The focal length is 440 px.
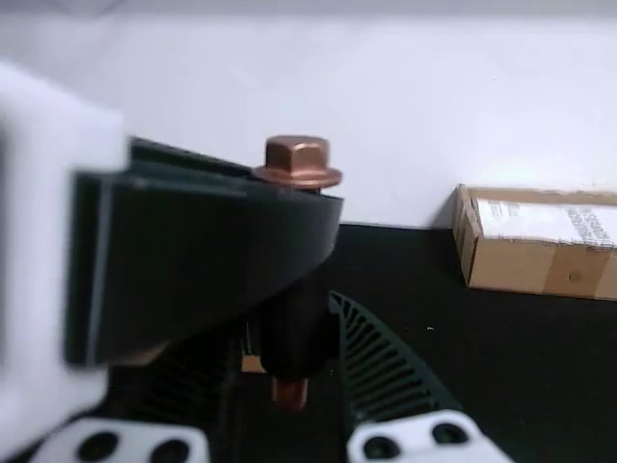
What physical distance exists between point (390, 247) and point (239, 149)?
0.18 meters

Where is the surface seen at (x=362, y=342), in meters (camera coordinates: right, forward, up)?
(0.014, 0.104, -0.028)

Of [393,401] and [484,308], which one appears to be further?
[484,308]

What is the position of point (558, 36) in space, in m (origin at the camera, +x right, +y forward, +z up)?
(0.211, 0.363, 0.156)

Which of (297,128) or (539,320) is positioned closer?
(539,320)

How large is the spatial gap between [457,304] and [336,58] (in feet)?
0.77

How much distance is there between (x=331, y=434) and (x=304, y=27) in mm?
319

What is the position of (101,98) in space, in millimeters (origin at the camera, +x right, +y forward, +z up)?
(-198, 430, 123)

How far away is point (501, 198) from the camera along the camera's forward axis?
16.18 inches

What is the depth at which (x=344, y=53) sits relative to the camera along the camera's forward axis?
1.267ft

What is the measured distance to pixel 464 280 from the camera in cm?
38.0

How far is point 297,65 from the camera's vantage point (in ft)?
1.30

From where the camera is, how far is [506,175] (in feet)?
1.38

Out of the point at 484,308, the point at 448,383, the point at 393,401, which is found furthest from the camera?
the point at 484,308

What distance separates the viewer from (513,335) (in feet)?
1.05

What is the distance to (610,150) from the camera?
1.312ft

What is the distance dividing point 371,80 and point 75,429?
37.4 centimetres

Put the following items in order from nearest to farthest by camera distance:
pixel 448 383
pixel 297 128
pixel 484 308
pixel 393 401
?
pixel 393 401
pixel 448 383
pixel 484 308
pixel 297 128

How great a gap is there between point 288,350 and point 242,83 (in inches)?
13.36

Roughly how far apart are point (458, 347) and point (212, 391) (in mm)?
262

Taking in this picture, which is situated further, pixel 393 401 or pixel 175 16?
pixel 175 16

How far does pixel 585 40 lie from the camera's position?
362mm

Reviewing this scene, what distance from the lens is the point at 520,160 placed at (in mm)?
413
